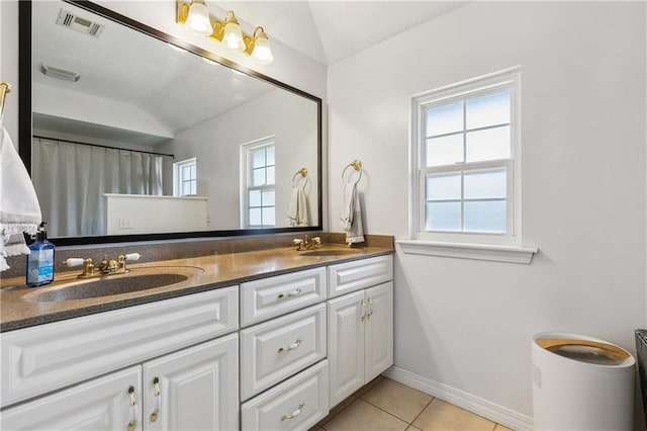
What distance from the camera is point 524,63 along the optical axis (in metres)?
1.56

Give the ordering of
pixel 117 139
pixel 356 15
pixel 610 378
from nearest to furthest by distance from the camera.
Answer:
1. pixel 610 378
2. pixel 117 139
3. pixel 356 15

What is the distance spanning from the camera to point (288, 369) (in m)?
1.36

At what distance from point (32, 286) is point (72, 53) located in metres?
0.98

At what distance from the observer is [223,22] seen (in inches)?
68.0

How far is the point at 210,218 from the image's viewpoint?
5.81ft

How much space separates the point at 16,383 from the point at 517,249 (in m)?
1.95

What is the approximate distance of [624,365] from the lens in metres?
1.16

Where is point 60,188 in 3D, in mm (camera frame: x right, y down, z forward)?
(-1112, -113, 1264)

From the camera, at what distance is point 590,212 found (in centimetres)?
139

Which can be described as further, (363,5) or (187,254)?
(363,5)

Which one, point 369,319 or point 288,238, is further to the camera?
point 288,238

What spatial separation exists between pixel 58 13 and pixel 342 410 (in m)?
2.37

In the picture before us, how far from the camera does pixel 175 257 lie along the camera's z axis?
158 cm

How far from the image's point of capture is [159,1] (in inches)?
59.6

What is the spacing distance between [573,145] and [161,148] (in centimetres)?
205

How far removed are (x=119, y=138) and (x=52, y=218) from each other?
453 mm

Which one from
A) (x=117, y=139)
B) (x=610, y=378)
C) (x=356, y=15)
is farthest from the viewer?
(x=356, y=15)

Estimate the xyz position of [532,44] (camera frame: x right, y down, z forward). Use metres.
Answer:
(1.07, -0.88, 1.54)

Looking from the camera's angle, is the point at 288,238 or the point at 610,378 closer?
the point at 610,378

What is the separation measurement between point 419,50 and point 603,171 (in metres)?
1.23

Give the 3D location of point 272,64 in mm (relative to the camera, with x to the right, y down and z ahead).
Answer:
(-351, -1039, 2057)

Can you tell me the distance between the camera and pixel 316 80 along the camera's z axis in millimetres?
2367
